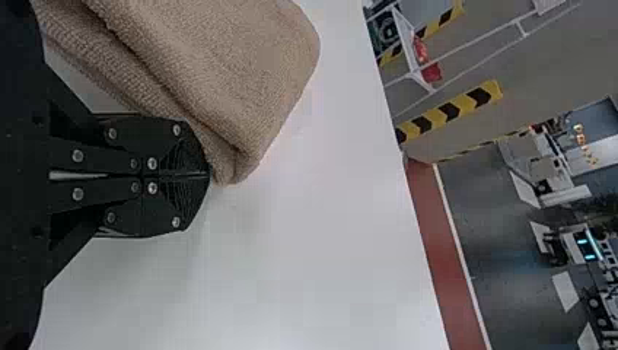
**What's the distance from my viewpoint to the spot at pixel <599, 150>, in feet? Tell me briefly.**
The z-distance from the camera to the spot at pixel <599, 150> is 32 ft.

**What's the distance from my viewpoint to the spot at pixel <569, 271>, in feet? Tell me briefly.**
The z-distance from the camera to the spot at pixel <569, 271> is 21 ft.

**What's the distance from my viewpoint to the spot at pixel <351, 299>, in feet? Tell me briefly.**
The z-distance from the camera to the spot at pixel <351, 299> is 1 ft.

